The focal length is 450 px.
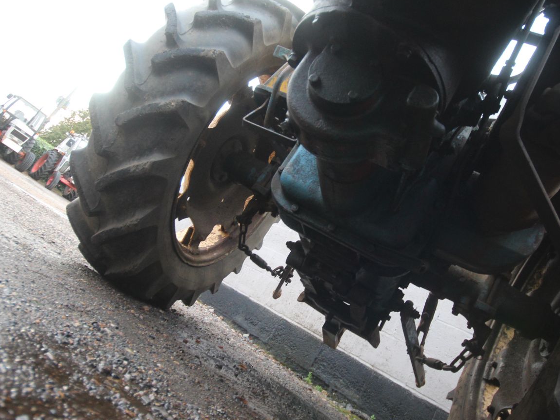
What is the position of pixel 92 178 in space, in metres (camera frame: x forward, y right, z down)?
(1.78, -0.73, -0.12)

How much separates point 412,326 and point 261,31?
53.4 inches

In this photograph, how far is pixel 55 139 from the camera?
36.4m

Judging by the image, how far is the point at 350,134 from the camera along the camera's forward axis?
0.91 m

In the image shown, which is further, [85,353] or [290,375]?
[290,375]

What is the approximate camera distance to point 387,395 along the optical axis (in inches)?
135

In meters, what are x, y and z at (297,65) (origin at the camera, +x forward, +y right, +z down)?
(1.03, 0.04, -0.34)

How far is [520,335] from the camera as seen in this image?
6.27 feet

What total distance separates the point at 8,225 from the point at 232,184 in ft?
3.48

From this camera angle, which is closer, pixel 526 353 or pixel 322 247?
pixel 322 247

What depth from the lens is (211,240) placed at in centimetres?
255

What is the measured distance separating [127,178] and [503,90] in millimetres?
1273

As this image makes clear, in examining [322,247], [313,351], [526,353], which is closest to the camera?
[322,247]

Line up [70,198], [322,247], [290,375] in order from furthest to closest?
1. [70,198]
2. [290,375]
3. [322,247]

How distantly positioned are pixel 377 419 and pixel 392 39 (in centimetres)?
317

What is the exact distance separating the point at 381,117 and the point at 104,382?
2.57 ft

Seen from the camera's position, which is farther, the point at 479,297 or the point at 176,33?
the point at 176,33

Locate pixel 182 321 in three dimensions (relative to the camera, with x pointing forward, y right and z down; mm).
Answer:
(2253, -475, 546)

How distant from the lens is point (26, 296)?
1.15m

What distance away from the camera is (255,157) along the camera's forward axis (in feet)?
7.28

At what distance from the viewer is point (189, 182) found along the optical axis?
7.23 feet

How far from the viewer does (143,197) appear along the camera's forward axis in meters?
1.74

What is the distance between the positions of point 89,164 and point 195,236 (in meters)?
0.78
